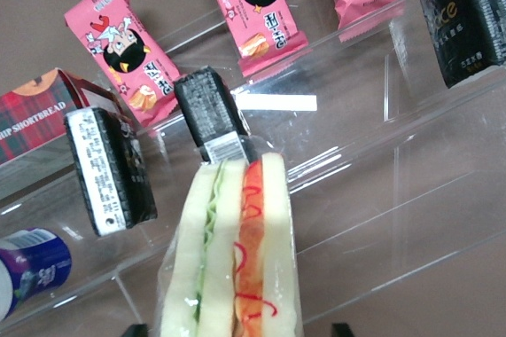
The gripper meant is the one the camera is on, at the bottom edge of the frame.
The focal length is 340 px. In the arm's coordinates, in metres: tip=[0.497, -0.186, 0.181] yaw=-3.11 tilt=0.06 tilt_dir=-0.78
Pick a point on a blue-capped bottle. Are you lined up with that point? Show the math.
Blue-capped bottle: at (17, 270)
Spot straight below the gripper: (243, 329)
Offset right in the image ≈ -0.138 m
Offset up in the image ≈ 0.018 m
Image right, in the arm's axes = (cos(yaw), sin(yaw)) = (cos(-3.11), sin(-3.11)) = (-1.000, -0.032)
Image up, in the arm's axes = (-sin(yaw), cos(yaw)) = (0.032, -1.000)
Move = offset right · image right + offset up · image up = -0.138 · (-1.000, -0.032) + 0.018 · (0.032, -1.000) = (0.139, -0.014) m
Target = tip + move = (0.497, -0.186) + (0.139, -0.014) = (0.636, -0.200) m
Length of the move = √(0.139² + (-0.014)²) = 0.140 m
Lined up (within 0.02 m)? 0.140 ≥ 0.02, so no
